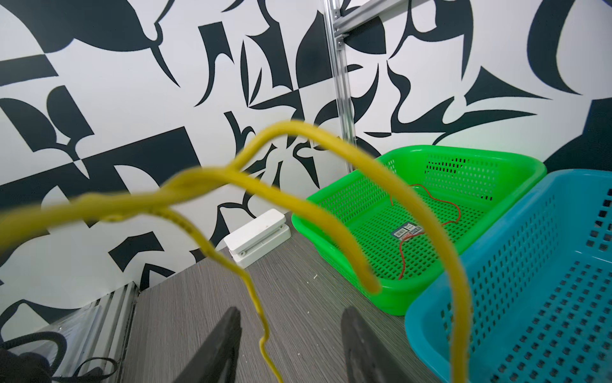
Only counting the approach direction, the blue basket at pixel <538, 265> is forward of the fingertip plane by 146 mm.
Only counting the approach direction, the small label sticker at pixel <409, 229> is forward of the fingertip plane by 282 mm.
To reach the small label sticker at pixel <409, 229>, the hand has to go right.
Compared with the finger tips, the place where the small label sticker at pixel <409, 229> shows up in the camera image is higher.
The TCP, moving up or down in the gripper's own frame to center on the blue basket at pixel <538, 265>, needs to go 110 mm down.
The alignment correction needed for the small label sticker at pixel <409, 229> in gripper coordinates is 220 mm to the right and 156 mm down.
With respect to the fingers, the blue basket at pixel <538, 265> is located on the right.
